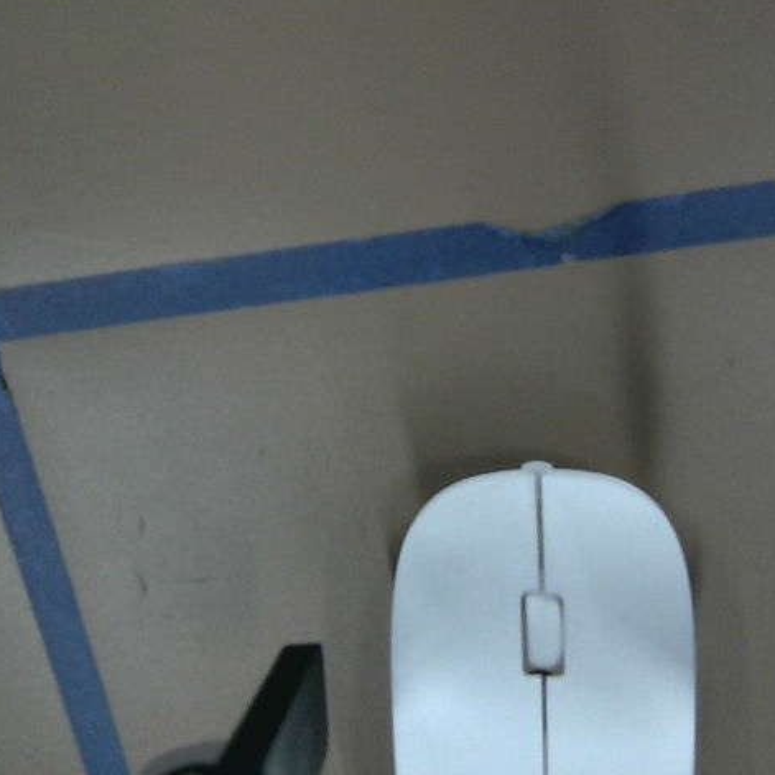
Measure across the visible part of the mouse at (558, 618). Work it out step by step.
Real size ≈ 5.5 cm
Opposite edges: (392, 618), (691, 618)
Size in pixels = 691 - 392 = 299 px
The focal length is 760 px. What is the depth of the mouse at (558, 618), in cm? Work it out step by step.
Depth = focal length * real size / size in pixels = 760 * 5.5 / 299 = 14.0 cm
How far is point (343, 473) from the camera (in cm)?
15.5
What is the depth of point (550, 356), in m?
0.148
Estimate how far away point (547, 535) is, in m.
0.138
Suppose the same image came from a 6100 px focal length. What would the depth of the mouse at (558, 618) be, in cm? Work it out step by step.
Depth = focal length * real size / size in pixels = 6100 * 5.5 / 299 = 112.2 cm
